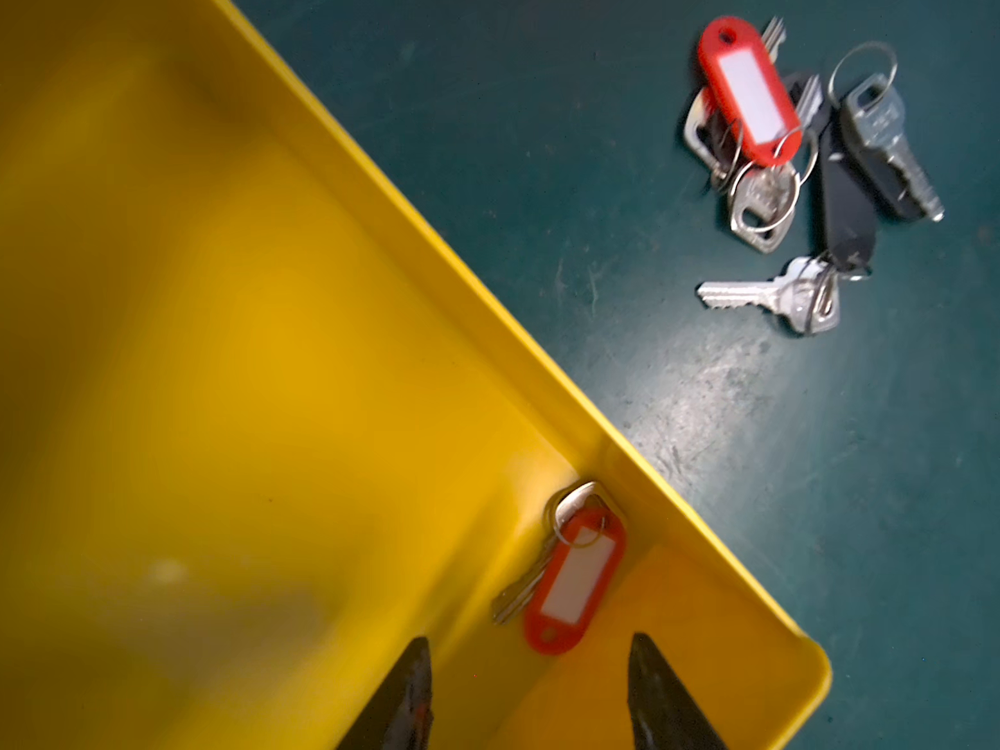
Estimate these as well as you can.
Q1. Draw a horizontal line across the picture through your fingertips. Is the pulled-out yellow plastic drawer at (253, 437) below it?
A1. No.

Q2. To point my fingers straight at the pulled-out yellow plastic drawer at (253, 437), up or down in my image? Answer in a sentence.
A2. Seen from the hand camera, aiming at the pulled-out yellow plastic drawer calls for a shift up.

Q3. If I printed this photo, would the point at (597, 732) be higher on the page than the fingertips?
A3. No.

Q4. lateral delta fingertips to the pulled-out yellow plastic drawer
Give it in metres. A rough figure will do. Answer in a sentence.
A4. The left/right displacement of the pulled-out yellow plastic drawer relative to the tool tip is 0.08m to the left.

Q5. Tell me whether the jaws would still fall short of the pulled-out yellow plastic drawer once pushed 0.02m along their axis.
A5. Yes.

